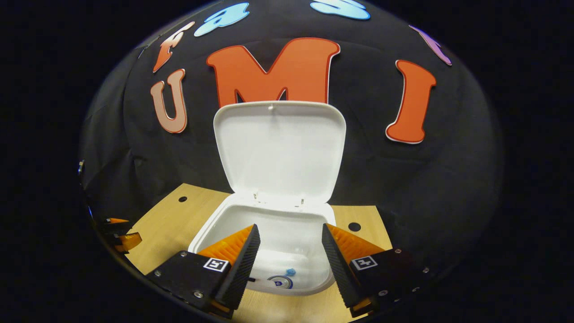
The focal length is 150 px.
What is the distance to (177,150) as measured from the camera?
49.3 cm

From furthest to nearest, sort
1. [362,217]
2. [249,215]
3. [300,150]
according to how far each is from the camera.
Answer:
[362,217] → [249,215] → [300,150]

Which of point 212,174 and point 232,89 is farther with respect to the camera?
point 212,174

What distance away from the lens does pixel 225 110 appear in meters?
0.163

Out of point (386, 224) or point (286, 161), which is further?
point (386, 224)

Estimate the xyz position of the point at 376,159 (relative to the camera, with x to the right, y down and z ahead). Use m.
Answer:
(0.270, -0.021, 0.378)

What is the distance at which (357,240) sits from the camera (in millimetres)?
97

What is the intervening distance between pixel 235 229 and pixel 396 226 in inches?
27.25

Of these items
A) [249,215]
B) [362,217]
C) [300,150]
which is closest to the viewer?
[300,150]

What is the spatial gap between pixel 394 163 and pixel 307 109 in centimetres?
39.5

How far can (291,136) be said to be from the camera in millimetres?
179

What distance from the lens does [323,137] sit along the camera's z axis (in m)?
0.172

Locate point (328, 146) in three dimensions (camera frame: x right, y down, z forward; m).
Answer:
(0.052, -0.028, 0.178)

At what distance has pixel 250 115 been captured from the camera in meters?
0.167

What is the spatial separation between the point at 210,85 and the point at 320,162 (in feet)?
1.234

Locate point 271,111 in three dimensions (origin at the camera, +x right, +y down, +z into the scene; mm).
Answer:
(-20, -74, 162)

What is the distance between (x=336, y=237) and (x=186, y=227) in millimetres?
601

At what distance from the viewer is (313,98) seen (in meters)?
0.295

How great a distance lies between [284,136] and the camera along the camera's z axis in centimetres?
18.0

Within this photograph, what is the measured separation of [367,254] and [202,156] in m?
0.581

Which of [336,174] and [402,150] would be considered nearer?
[336,174]

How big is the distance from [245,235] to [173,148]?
0.630 meters

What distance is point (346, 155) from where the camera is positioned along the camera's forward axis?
39.0 cm
